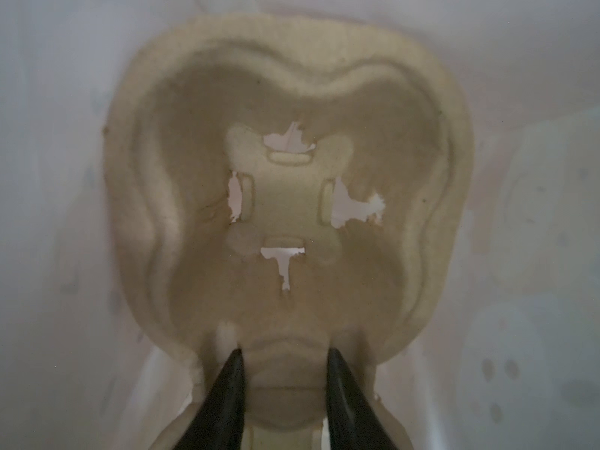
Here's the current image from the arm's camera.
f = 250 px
### Is it the surface at 216,340 or the surface at 294,93 that's closer to the camera? Tell me briefly.
Closer: the surface at 294,93

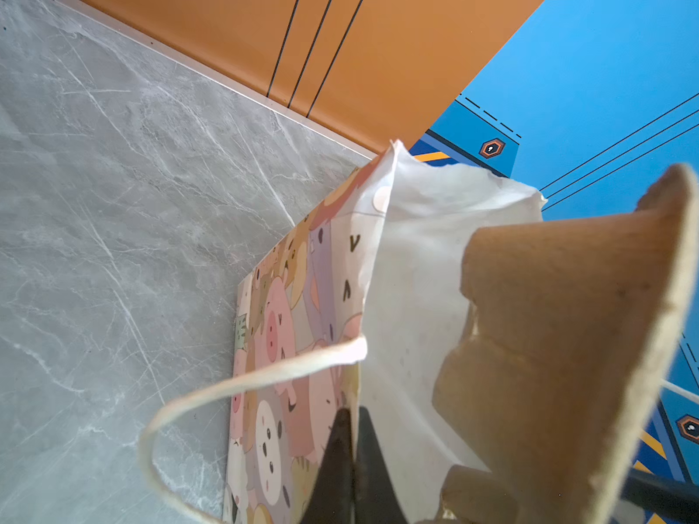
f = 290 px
### Is it the surface at 218,405 or the surface at 268,139 that's closer to the camera? Tell me briefly.
Closer: the surface at 218,405

